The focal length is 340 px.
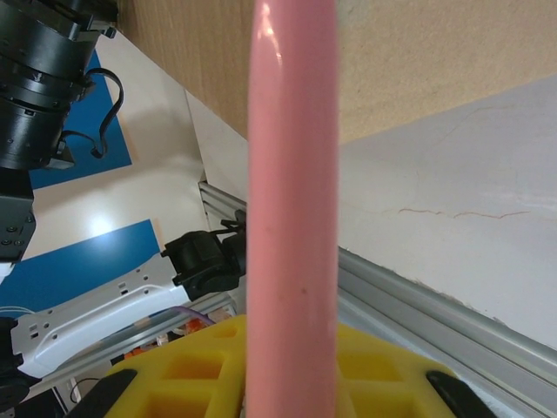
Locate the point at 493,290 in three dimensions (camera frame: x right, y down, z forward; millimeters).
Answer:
(147, 55, 230)

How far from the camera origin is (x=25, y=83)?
0.690ft

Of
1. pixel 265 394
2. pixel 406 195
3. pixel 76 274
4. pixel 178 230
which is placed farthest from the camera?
pixel 178 230

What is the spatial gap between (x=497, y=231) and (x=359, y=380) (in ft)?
0.651

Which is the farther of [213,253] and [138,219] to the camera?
[138,219]

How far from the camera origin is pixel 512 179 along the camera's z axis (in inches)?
7.75

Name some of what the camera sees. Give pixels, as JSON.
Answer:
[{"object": "cardboard", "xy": [418, 61]}]

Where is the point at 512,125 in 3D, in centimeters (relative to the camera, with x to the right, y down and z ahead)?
(13.1, -4.6, 18.8)

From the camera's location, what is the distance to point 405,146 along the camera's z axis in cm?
25.6

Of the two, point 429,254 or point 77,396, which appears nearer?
point 429,254

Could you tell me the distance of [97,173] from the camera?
67.1cm

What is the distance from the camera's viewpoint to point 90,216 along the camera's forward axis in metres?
0.681

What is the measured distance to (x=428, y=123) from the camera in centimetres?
23.1

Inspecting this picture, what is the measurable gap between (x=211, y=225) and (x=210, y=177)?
0.155 m

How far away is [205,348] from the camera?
0.073 metres

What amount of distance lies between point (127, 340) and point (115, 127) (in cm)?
46.4

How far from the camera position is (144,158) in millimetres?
712

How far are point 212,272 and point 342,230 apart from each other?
18.8cm
